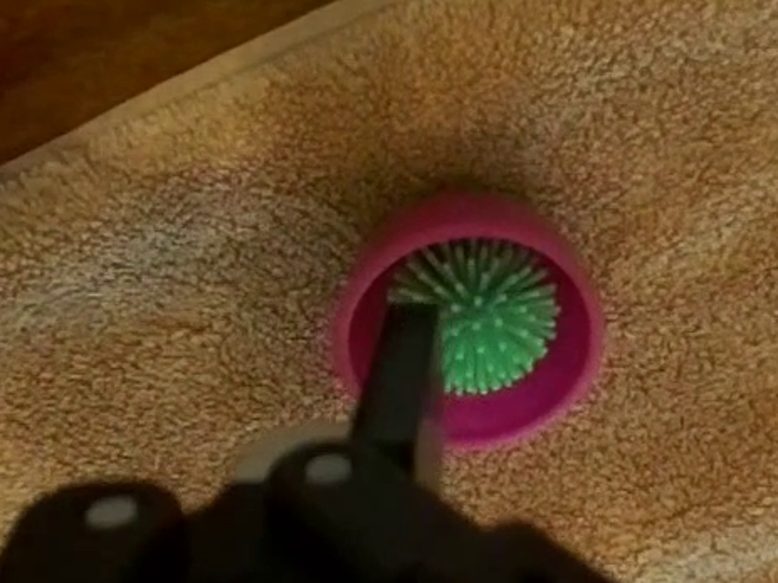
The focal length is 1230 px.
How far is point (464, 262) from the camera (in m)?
0.269
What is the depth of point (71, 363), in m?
0.301
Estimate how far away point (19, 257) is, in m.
0.286
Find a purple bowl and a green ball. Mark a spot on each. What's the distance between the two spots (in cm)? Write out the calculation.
Purple bowl: at (489, 420), depth ≈ 28.0 cm
Green ball: at (483, 281), depth ≈ 26.7 cm
Difference in the image plane ≈ 3.3 cm
Depth difference = 28.0 - 26.7 = 1.3 cm
Straight-line distance = √(difference in the image plane² + depth difference²) = √(3.3² + 1.3²) = 3.5 cm
